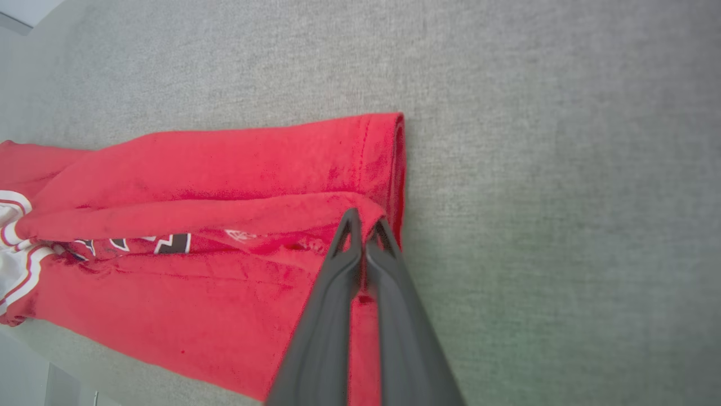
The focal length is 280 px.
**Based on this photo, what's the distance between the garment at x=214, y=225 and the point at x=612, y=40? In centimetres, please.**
about 19.6 cm

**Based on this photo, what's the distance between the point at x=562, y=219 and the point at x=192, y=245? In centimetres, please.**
about 18.7 cm

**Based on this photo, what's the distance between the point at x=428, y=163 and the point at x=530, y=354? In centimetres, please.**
about 8.6 cm

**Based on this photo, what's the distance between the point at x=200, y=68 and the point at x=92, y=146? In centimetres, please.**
about 13.3 cm

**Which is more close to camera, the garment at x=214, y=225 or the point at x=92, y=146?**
the garment at x=214, y=225

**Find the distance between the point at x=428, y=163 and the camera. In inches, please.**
about 4.8 in

